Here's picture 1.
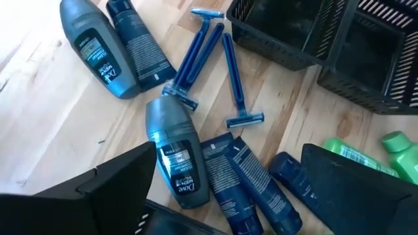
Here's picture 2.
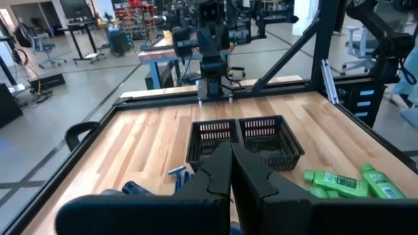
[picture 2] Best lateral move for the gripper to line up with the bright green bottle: right.
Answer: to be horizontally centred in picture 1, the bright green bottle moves left.
